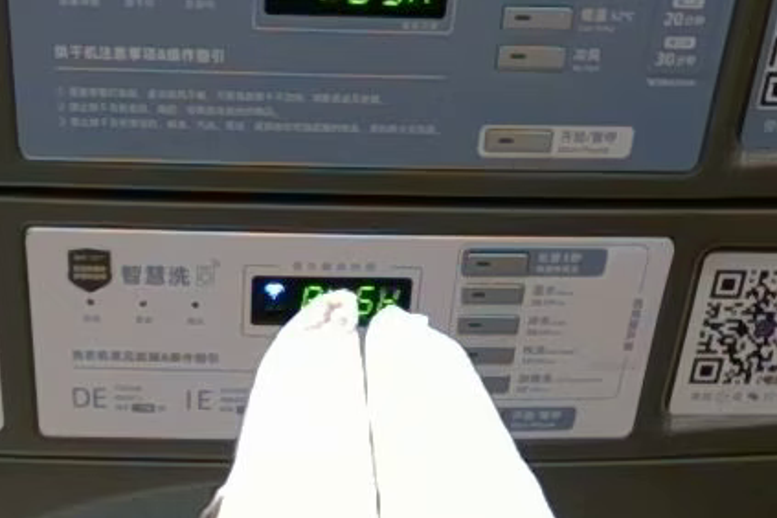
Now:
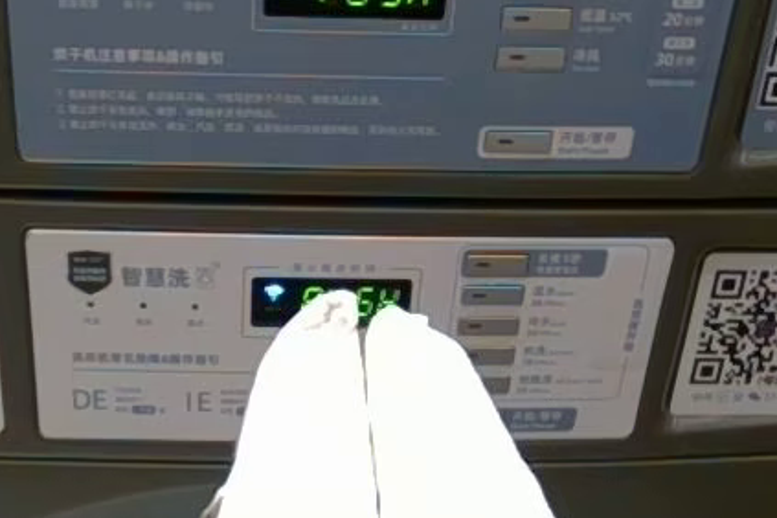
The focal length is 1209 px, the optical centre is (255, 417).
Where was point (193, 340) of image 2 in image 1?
[193, 339]
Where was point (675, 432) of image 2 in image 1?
[674, 431]
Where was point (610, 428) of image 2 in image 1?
[610, 428]
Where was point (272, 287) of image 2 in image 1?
[272, 286]
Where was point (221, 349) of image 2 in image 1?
[221, 348]
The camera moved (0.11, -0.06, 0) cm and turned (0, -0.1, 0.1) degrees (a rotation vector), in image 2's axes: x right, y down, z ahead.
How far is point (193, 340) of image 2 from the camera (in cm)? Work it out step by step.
Same point in image 1: (193, 339)
Lens distortion: small
Without the rotation = (193, 339) rotated by (0, 0.1, -0.1) degrees = (195, 339)
Disparity in x = 195 - 193 = 2 px, too small to triangulate
Depth by eye ≈ 52.8 cm
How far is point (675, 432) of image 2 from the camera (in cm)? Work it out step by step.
Same point in image 1: (674, 431)
Lens distortion: small
Without the rotation = (674, 431) rotated by (0, 0.1, -0.1) degrees = (676, 430)
Disparity in y = 430 - 432 = -2 px, too small to triangulate
Depth by eye ≈ 57.2 cm
